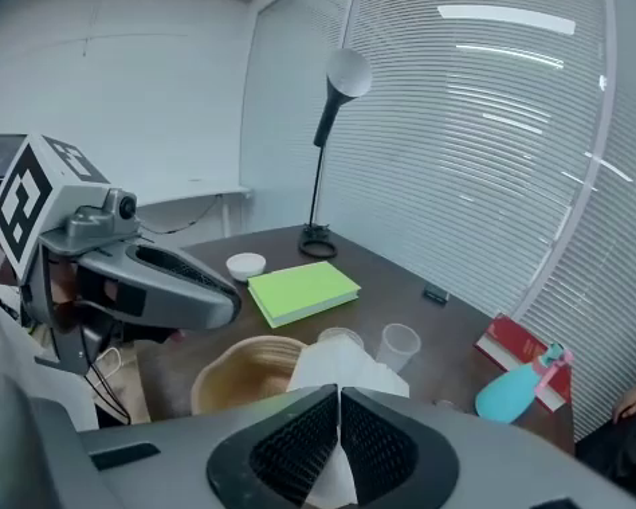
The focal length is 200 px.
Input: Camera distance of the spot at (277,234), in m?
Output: Looking through the camera, the spot at (277,234) is about 0.850 metres away.
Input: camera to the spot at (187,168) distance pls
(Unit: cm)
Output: The depth of the spot at (187,168) is 155.1 centimetres.
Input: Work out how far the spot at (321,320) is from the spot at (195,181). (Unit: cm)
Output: Straight-line distance, the spot at (321,320) to the spot at (195,181): 179.0 centimetres.
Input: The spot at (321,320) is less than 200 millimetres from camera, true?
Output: no
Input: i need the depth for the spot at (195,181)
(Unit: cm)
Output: In this image, the depth of the spot at (195,181) is roughly 163.1 centimetres.
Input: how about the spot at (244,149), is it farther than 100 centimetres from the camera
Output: yes
